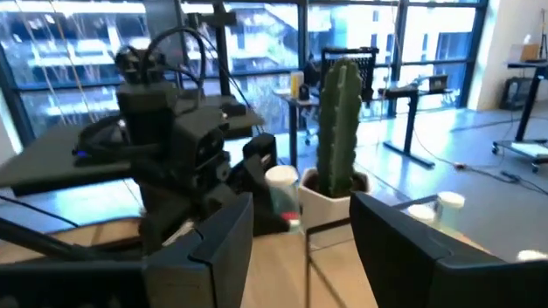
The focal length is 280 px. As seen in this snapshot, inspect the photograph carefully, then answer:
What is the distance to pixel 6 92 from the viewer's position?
2784mm

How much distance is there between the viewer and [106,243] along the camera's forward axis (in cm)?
55.9

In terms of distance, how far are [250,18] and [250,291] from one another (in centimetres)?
332.9

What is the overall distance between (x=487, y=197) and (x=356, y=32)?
2456mm

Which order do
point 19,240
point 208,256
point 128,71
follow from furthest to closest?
point 19,240
point 128,71
point 208,256

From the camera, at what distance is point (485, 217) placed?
200.0 cm

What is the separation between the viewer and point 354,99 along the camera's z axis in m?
0.41

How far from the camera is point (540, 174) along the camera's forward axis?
2540 millimetres

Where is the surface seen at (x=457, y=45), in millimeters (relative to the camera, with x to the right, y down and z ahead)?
(2743, -1620, 4138)

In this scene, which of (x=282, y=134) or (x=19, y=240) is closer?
(x=19, y=240)

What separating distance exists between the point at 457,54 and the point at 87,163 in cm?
496.9

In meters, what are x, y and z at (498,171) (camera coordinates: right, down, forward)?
(2.129, 0.166, 2.615)

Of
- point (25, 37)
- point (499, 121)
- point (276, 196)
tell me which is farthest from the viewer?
point (499, 121)

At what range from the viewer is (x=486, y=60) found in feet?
13.39

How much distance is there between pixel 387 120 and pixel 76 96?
3848 millimetres

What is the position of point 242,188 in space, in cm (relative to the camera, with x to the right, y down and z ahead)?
(-3.3, 3.7, 30.2)

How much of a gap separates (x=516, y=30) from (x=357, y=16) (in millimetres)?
2483

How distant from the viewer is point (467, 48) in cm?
419.8

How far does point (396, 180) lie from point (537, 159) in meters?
1.35

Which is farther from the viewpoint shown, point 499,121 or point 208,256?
point 499,121

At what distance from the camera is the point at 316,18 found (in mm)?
3421

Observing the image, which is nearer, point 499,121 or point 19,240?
point 19,240

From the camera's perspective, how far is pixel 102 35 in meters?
2.92
